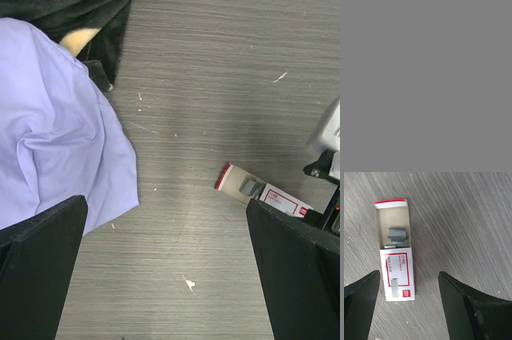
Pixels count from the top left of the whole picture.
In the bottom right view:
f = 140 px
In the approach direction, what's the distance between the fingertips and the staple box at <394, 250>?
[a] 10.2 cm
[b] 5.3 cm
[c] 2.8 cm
[c] 2.8 cm
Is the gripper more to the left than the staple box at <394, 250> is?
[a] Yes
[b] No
[b] No
